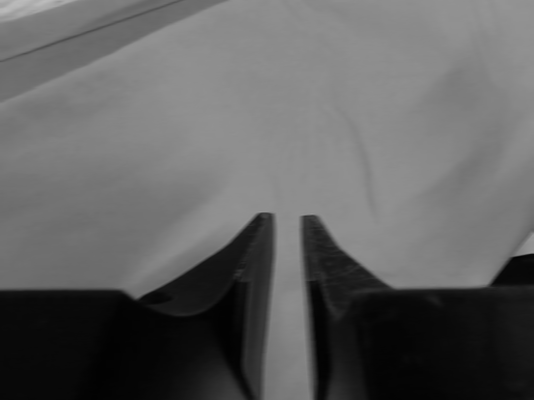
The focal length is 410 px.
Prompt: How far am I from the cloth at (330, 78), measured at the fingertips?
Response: 0.096 metres

